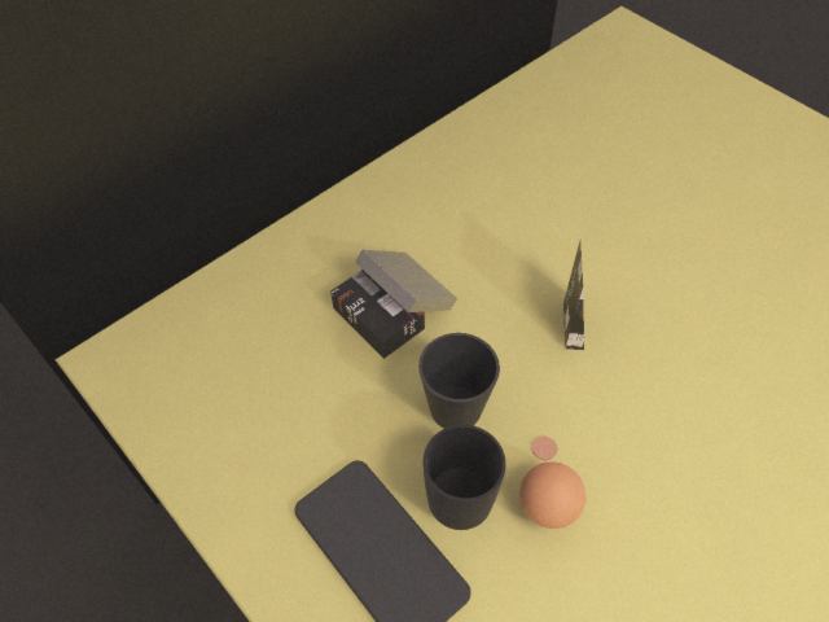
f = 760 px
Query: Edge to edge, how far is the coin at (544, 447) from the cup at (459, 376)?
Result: Around 5.5 centimetres
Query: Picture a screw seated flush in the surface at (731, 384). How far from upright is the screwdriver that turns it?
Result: Around 0°
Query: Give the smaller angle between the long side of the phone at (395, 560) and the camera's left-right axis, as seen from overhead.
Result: Around 50°
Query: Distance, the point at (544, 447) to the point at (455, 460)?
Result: Around 9.0 centimetres
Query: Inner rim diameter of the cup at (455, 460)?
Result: Around 6.2 centimetres
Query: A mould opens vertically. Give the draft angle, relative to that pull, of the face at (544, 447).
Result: Around 90°
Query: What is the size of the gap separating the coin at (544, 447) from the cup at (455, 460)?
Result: Around 5.3 centimetres
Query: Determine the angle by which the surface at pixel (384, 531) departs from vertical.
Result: Around 90°
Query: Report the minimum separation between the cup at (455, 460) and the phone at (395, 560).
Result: Around 1.6 centimetres
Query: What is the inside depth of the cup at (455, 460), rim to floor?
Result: Around 7.3 centimetres
